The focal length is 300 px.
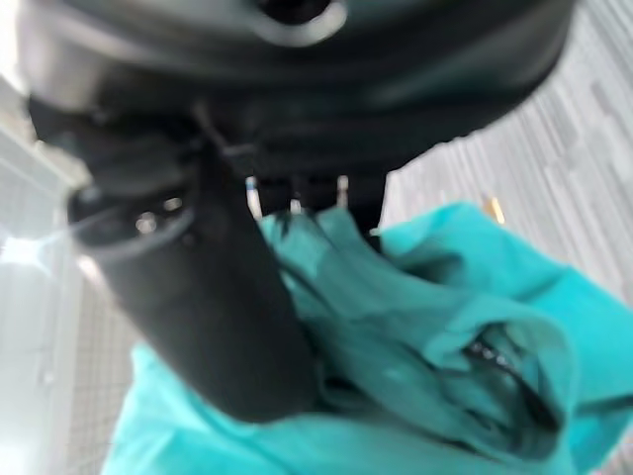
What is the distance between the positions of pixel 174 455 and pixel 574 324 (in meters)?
0.150

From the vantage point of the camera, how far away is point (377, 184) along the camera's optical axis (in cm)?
11.5

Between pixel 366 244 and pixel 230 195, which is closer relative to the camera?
pixel 230 195

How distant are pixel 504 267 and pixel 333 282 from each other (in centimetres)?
7.6

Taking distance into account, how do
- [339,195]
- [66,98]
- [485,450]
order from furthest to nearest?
1. [339,195]
2. [485,450]
3. [66,98]

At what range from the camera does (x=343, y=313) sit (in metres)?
0.100

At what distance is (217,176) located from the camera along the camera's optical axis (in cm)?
6.1

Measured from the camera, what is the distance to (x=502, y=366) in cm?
9.8

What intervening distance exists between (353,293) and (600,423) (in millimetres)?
97

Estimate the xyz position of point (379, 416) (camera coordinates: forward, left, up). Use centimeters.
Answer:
(9.3, -2.0, -5.3)

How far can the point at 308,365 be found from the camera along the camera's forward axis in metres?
0.089

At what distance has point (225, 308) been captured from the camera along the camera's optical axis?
0.067 m

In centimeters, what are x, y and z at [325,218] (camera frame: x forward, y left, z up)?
(11.5, -0.4, 1.1)

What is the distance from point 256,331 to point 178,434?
5.4cm

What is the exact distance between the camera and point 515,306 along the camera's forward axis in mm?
103

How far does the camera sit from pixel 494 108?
61 millimetres

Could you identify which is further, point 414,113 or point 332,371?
point 332,371
